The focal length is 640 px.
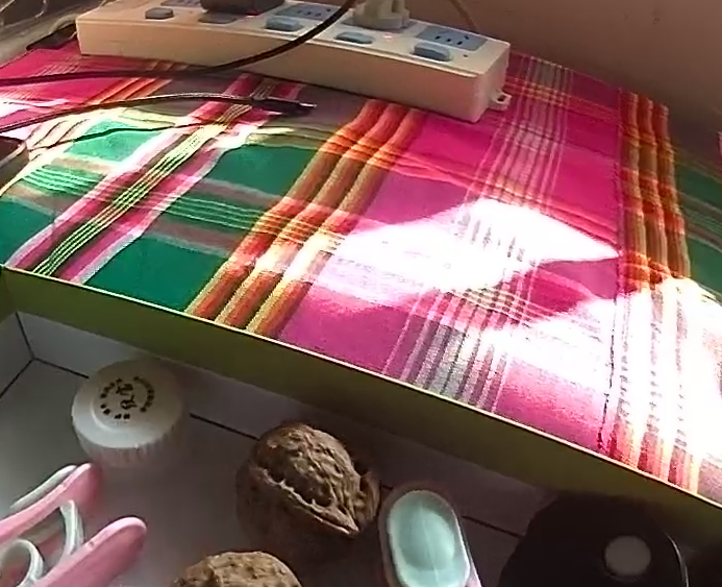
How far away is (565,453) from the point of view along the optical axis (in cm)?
12.1

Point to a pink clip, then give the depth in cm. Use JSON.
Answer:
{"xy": [22, 571], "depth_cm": 10.7}

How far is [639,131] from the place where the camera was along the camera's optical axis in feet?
1.115

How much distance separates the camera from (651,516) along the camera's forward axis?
118mm

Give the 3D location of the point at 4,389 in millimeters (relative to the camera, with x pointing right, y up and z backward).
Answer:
(-98, -24, -157)

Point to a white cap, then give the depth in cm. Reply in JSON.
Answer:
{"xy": [129, 411], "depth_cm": 13.4}

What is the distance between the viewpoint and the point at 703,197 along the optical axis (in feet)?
0.967

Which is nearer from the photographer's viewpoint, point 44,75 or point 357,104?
point 357,104

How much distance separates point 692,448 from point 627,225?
11.4 cm

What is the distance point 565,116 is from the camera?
1.103 ft

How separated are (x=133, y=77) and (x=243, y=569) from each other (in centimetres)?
31.3

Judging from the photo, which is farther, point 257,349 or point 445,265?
point 445,265

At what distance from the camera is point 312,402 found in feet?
0.452

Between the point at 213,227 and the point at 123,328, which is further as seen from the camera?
the point at 213,227

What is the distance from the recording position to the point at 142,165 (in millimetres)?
256

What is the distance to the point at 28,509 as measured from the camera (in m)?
0.114

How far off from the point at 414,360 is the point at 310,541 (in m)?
0.075

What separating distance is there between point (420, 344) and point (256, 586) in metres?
0.097

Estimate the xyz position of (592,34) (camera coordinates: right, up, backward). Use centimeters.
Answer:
(16.5, 18.5, -40.3)
